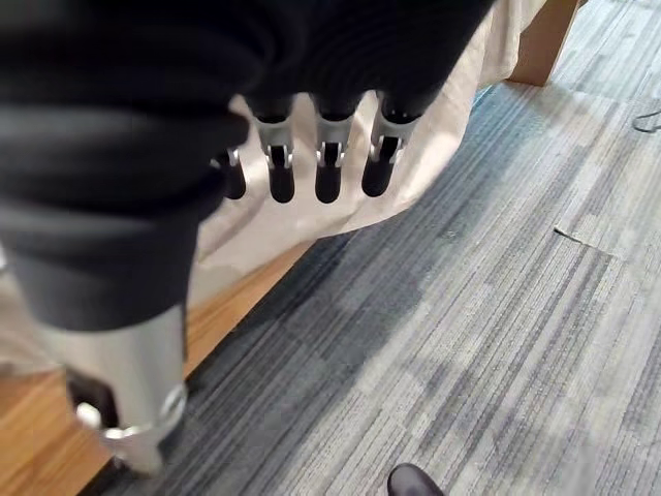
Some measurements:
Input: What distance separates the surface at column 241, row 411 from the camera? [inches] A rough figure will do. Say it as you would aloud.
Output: Twenty inches
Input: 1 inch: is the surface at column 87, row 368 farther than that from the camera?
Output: Yes
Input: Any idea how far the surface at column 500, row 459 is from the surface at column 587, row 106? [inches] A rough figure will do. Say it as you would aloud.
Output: Thirty-one inches
